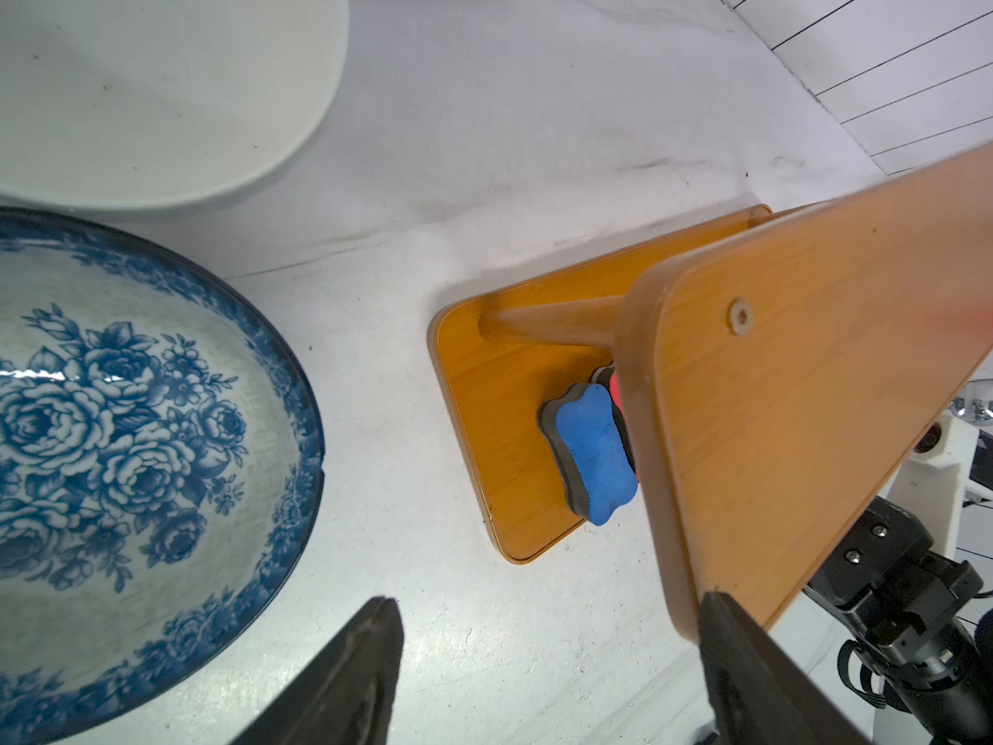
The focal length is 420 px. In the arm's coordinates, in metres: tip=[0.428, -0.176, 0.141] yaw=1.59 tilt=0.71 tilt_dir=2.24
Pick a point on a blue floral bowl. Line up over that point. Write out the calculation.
Blue floral bowl: at (121, 430)
Spot straight below the gripper: (389, 476)
Offset right in the picture ≈ -0.088 m
Offset up in the picture ≈ 0.031 m
Picture right, in the arm's axes = (cos(yaw), sin(yaw)) = (cos(1.59), sin(1.59)) = (-0.019, 1.000)
Picture up, in the arm's axes = (-sin(yaw), cos(yaw)) = (-1.000, -0.019)
Move = offset right · picture right + offset up · picture up = -0.088 · (-0.019, 1.000) + 0.031 · (-1.000, -0.019) = (-0.029, -0.089) m
New position = tip + move = (0.428, -0.176) + (-0.029, -0.089) = (0.399, -0.265) m
Distance to move = √((-0.029)² + (-0.089)²) = 0.094 m
Lined up to begin with (within 0.02 m)? 0.094 ≥ 0.02, so no
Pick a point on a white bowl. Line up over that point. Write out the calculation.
White bowl: at (126, 104)
Spot straight below the gripper: (389, 476)
Offset right in the picture ≈ -0.084 m
Offset up in the picture ≈ 0.134 m
Picture right, in the arm's axes = (cos(yaw), sin(yaw)) = (cos(1.59), sin(1.59)) = (-0.019, 1.000)
Picture up, in the arm's axes = (-sin(yaw), cos(yaw)) = (-1.000, -0.019)
Move = offset right · picture right + offset up · picture up = -0.084 · (-0.019, 1.000) + 0.134 · (-1.000, -0.019) = (-0.132, -0.087) m
New position = tip + move = (0.428, -0.176) + (-0.132, -0.087) = (0.296, -0.263) m
Distance to move = √((-0.132)² + (-0.087)²) = 0.158 m
Lined up to begin with (within 0.02 m)? 0.158 ≥ 0.02, so no
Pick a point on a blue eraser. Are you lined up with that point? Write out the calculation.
Blue eraser: at (576, 423)
Spot straight below the gripper: (389, 476)
Offset right in the picture ≈ 0.085 m
Offset up in the picture ≈ 0.019 m
Picture right, in the arm's axes = (cos(yaw), sin(yaw)) = (cos(1.59), sin(1.59)) = (-0.019, 1.000)
Picture up, in the arm's axes = (-sin(yaw), cos(yaw)) = (-1.000, -0.019)
Move = offset right · picture right + offset up · picture up = 0.085 · (-0.019, 1.000) + 0.019 · (-1.000, -0.019) = (-0.021, 0.085) m
New position = tip + move = (0.428, -0.176) + (-0.021, 0.085) = (0.407, -0.091) m
Distance to move = √((-0.021)² + 0.085²) = 0.088 m
Lined up (within 0.02 m)? 0.088 ≥ 0.02, so no
